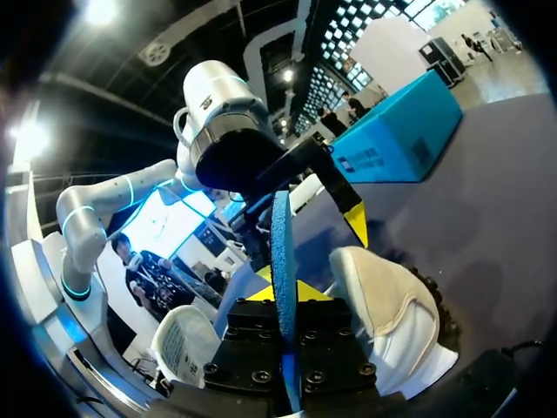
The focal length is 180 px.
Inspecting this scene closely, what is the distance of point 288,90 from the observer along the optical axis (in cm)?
644.6

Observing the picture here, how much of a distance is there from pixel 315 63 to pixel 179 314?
329.42 inches

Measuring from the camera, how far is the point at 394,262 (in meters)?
0.20

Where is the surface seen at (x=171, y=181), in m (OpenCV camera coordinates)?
(-0.403, -0.110, 0.515)

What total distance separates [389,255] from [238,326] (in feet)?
0.69

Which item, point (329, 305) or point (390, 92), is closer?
point (329, 305)

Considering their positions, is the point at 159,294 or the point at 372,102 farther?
the point at 372,102

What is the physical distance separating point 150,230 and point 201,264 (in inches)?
82.17

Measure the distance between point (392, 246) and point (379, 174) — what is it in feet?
0.71

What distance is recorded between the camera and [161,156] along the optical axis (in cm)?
485.2

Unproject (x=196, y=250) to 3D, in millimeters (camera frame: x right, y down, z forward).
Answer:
(-2382, 908, 4123)

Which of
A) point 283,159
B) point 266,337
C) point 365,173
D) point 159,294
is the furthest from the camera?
point 159,294

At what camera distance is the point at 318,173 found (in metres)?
0.17

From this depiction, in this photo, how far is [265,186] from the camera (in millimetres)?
183

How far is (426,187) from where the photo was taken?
24.6 centimetres

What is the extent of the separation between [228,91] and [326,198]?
1.760 feet

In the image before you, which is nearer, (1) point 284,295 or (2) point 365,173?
(1) point 284,295

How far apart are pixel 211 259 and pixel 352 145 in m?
4.61

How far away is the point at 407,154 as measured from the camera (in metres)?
0.26

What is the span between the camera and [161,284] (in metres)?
1.23

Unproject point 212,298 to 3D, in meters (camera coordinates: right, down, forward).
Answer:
(-1.085, 1.167, 2.194)

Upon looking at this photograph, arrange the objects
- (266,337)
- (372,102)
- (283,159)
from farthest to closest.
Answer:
(372,102)
(283,159)
(266,337)

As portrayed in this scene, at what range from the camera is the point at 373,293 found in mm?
66
